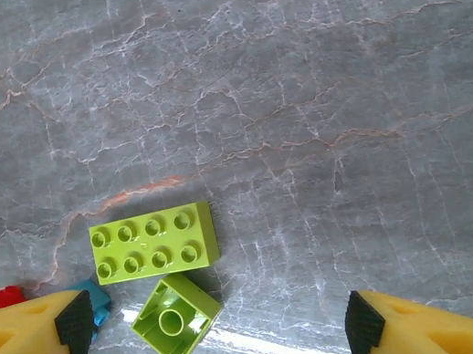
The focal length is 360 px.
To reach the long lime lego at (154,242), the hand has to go left.
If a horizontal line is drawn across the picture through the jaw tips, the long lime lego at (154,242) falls above it.
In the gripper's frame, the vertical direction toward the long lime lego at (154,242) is down.
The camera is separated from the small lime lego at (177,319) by 7.1 inches.
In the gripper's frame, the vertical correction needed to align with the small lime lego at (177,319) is 2.9 inches down.
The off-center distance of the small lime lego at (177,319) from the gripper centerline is 0.8 inches to the left.
